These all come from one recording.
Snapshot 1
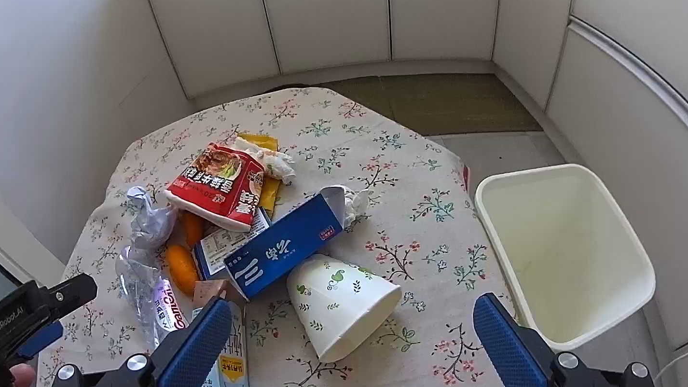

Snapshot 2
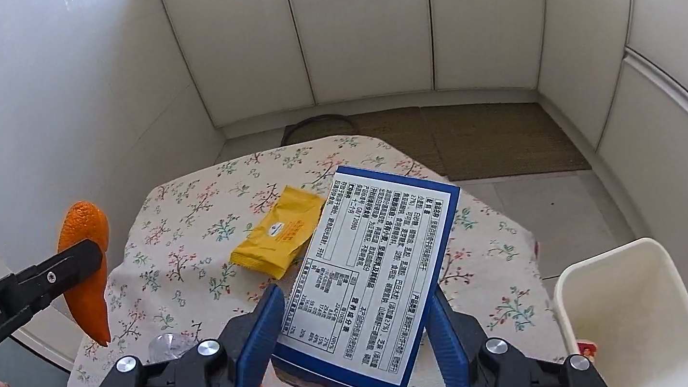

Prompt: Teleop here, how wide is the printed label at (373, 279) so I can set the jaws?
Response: 51mm

